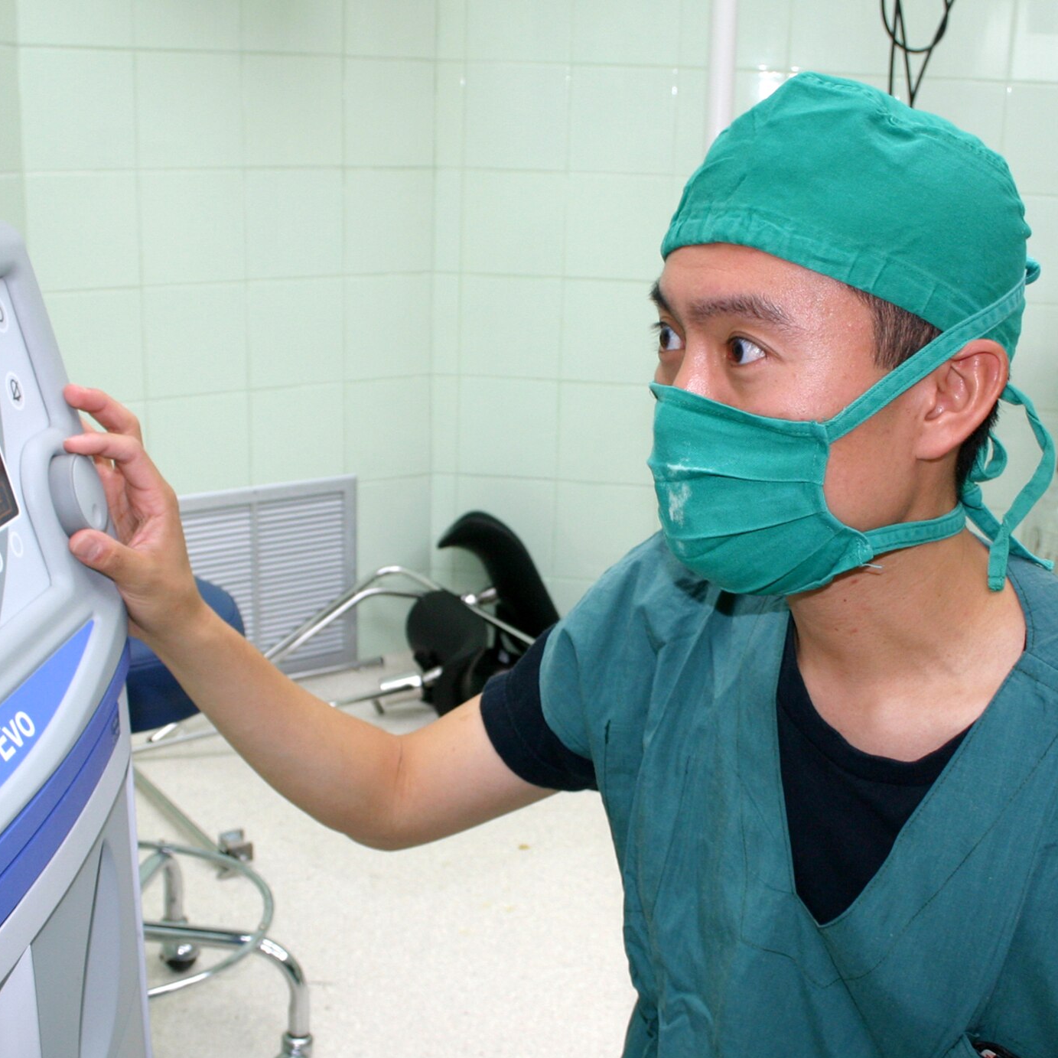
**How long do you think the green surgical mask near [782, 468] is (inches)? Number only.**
9.6

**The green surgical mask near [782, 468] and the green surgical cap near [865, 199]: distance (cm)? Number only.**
16.8

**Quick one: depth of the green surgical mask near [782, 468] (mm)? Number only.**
1370

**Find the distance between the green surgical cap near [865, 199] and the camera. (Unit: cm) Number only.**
133.0

